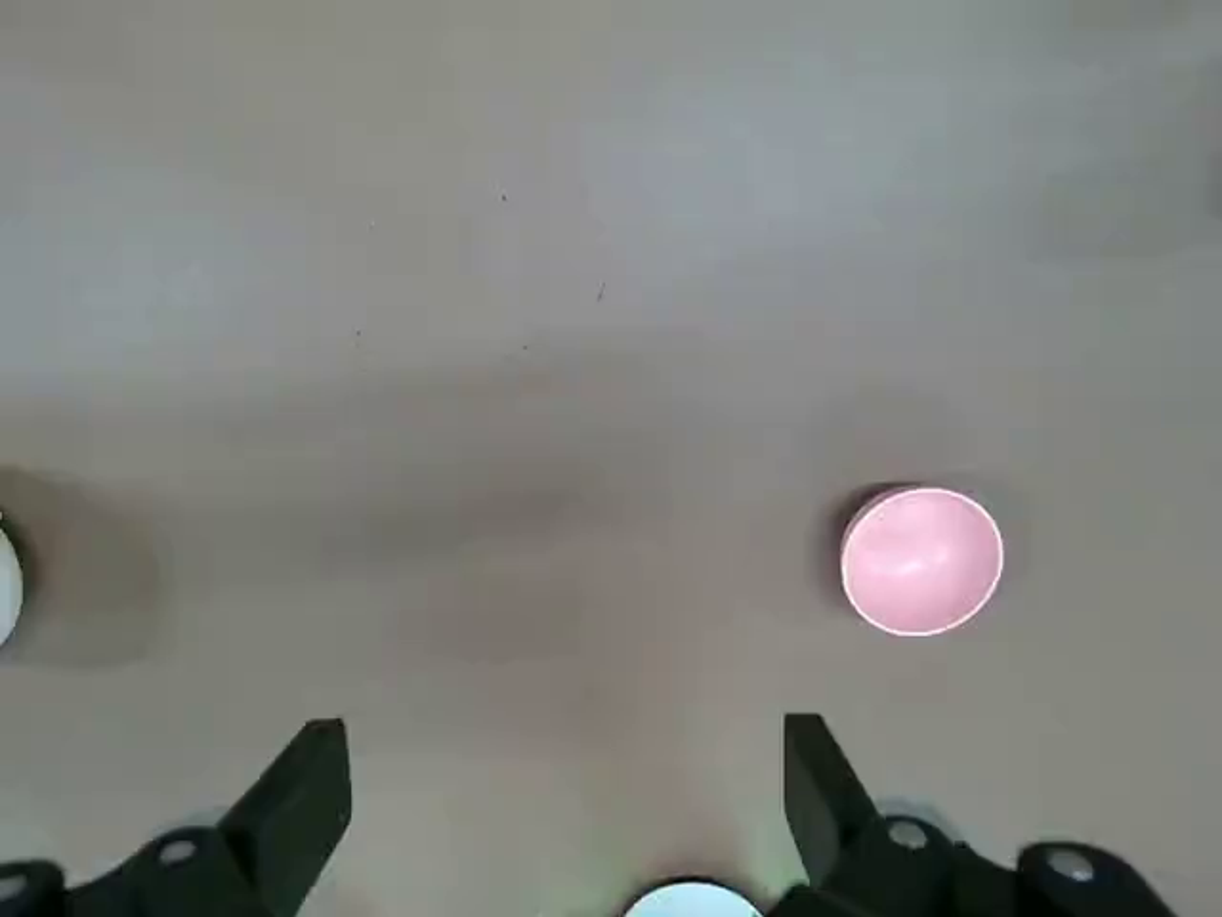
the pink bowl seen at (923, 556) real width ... 12.3 centimetres
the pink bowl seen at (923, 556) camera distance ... 60.0 centimetres
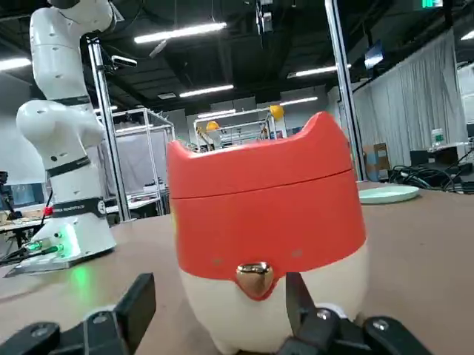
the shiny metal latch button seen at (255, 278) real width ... 2.7 centimetres
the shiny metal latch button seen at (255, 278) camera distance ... 19.1 centimetres
